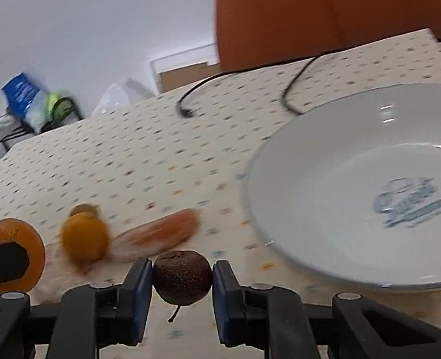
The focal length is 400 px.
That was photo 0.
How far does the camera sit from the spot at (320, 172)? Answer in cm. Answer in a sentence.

The depth of the spot at (320, 172) is 28.9cm.

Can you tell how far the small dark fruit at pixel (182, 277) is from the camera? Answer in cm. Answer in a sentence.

The distance from the camera to the small dark fruit at pixel (182, 277) is 12.4cm.

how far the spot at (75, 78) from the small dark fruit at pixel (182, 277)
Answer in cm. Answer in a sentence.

Taking depth into account, the spot at (75, 78) and the small dark fruit at pixel (182, 277) are 201.7cm apart.

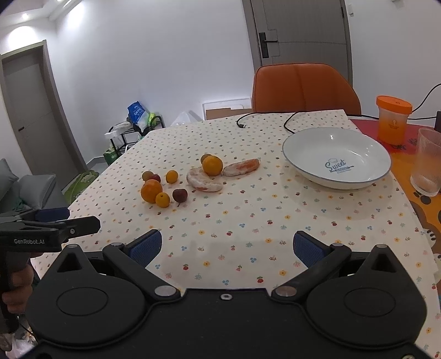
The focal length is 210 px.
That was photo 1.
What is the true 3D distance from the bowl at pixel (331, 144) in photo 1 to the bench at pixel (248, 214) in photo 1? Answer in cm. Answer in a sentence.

Measured in 3D, the distance from the bowl at pixel (331, 144) in photo 1 to the bench at pixel (248, 214) in photo 1 is 25.0cm.

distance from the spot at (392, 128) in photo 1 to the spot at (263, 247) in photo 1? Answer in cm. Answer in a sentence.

The spot at (263, 247) in photo 1 lies at a distance from the spot at (392, 128) in photo 1 of about 43.1cm.

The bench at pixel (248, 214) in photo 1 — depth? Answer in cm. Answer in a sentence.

Along the camera's viewing axis, the bench at pixel (248, 214) in photo 1 is 29.2cm out.

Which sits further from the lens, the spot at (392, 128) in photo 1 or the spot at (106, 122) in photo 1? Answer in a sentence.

Of the spot at (106, 122) in photo 1 and the spot at (392, 128) in photo 1, the camera is farther from the spot at (106, 122) in photo 1.

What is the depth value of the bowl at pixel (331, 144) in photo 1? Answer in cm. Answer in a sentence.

The bowl at pixel (331, 144) in photo 1 sits 39.1cm from the camera.

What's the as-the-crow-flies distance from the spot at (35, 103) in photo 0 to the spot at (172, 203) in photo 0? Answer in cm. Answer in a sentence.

The segment joining the spot at (35, 103) in photo 0 and the spot at (172, 203) in photo 0 has a length of 180.7cm.

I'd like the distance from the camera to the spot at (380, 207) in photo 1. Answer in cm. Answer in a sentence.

The range from the camera to the spot at (380, 207) in photo 1 is 24.5cm.

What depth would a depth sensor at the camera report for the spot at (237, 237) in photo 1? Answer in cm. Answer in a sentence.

The camera sees the spot at (237, 237) in photo 1 at a depth of 26.2cm.

